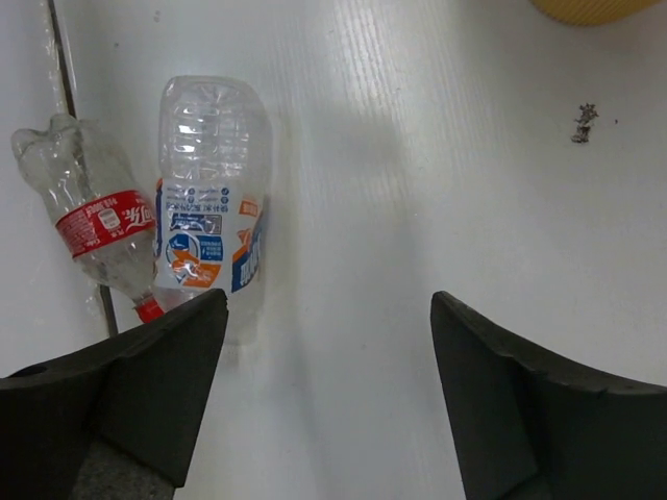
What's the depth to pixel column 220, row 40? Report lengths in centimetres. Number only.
31.4
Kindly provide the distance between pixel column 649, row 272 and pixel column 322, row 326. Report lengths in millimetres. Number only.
241
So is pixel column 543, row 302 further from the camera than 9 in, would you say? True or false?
True.
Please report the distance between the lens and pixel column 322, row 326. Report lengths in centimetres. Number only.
31.3
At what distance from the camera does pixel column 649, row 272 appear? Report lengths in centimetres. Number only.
29.1
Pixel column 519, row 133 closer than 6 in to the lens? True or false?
False.
